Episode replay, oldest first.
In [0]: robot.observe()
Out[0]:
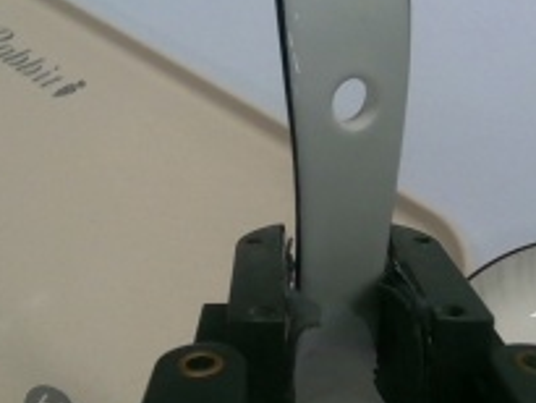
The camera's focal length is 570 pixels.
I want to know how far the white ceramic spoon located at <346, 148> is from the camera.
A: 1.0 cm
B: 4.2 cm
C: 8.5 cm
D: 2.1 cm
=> C: 8.5 cm
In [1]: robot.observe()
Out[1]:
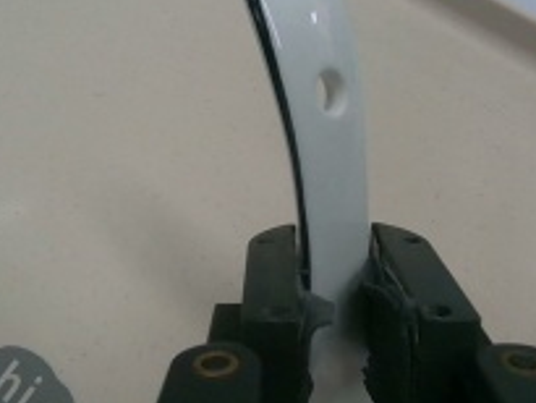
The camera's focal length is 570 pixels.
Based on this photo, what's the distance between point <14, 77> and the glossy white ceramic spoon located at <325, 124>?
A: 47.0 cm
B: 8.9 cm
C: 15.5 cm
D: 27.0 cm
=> C: 15.5 cm
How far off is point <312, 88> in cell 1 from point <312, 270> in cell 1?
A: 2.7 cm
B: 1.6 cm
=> A: 2.7 cm
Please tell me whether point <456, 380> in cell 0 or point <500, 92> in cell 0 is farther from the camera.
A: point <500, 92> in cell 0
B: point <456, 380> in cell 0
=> A: point <500, 92> in cell 0
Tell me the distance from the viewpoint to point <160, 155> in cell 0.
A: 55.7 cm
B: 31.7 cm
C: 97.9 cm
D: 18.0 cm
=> B: 31.7 cm
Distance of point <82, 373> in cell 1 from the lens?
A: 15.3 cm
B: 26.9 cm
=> A: 15.3 cm
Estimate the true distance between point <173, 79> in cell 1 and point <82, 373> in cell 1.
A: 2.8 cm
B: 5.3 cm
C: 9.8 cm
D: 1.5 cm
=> C: 9.8 cm
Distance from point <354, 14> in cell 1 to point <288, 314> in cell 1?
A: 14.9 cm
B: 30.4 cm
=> A: 14.9 cm
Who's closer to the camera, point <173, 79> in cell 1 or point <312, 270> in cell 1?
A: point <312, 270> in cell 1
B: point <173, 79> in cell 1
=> A: point <312, 270> in cell 1
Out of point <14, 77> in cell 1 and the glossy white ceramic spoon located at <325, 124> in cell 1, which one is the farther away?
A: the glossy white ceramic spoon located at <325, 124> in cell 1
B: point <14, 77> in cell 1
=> B: point <14, 77> in cell 1
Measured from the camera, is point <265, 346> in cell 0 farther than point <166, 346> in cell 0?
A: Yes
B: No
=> B: No
